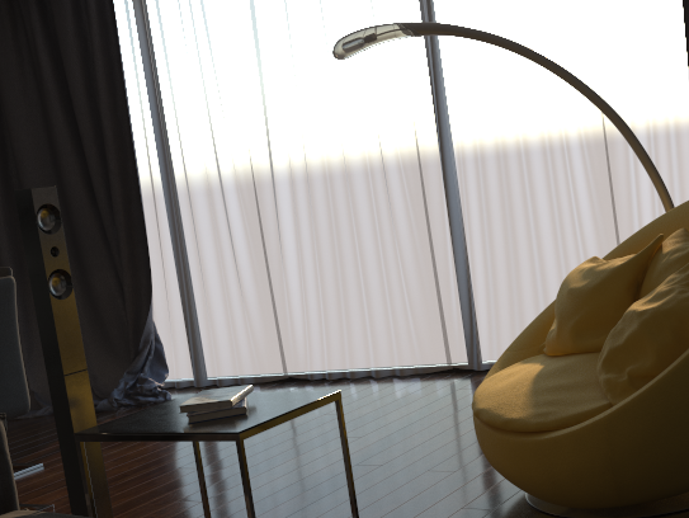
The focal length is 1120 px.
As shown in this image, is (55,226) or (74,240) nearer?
(55,226)

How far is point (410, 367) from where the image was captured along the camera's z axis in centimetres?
652

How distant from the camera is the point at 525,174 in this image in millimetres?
5987

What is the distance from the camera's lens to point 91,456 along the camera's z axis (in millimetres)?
3727

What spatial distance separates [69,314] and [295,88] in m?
3.26

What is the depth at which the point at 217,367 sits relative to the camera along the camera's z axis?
281 inches

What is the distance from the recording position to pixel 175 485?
4.90 m

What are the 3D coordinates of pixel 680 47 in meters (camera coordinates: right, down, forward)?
(1.69, -1.08, 5.49)

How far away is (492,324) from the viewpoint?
6.22 m

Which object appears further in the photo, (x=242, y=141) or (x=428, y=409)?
(x=242, y=141)

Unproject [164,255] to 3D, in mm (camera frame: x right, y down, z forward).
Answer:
(-1081, -18, 7221)

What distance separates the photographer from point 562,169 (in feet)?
19.4

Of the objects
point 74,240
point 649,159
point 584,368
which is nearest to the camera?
point 584,368

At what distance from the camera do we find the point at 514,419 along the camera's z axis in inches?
136

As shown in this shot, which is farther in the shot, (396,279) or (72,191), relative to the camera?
(72,191)

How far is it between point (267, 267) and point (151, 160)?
0.99 meters

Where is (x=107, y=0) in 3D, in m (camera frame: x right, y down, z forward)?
(-1.37, -1.53, 7.04)

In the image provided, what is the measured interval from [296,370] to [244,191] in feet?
3.65

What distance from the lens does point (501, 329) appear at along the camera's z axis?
6.17 meters

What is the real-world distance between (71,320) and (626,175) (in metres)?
3.14

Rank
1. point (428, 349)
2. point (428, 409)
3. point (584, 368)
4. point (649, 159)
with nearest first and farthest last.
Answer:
point (584, 368), point (649, 159), point (428, 409), point (428, 349)

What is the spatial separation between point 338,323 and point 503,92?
171 centimetres

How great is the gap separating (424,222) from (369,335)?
76cm
